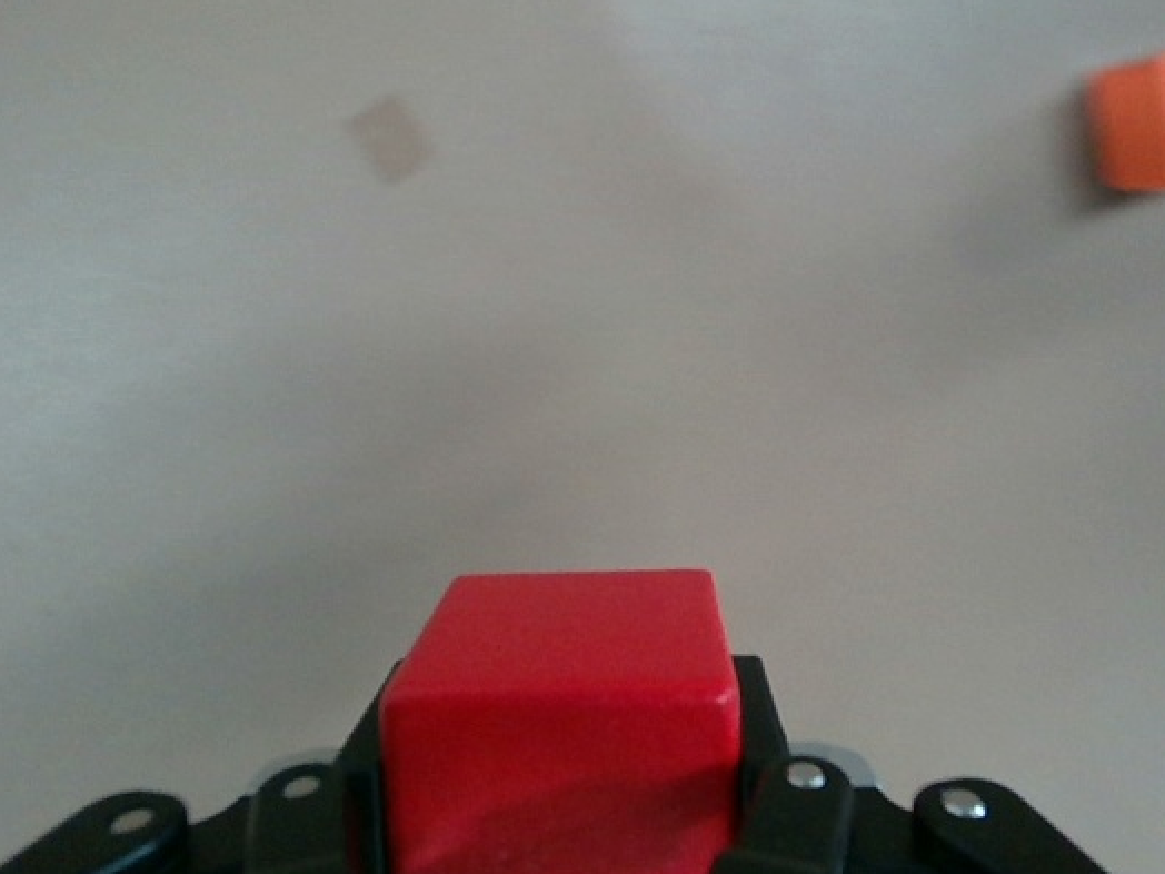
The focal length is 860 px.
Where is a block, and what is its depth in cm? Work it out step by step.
Pixel: (561, 710)
Endpoints: (381, 733), (739, 733)
Size in the image = 739 − 381 = 358 px
True size ≈ 5.0 cm
Distance = focal length × true size / size in the image = 860 × 5.0 / 358 = 12.0 cm
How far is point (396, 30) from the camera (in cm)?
32.6
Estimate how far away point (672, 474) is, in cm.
37.6
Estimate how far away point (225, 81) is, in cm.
32.5
